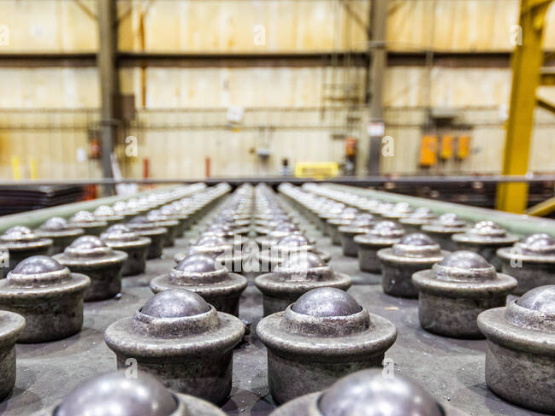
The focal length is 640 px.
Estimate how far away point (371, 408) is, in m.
0.12
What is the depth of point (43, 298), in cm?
18.3
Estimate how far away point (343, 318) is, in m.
0.15
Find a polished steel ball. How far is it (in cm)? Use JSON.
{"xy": [115, 403], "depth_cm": 12.5}
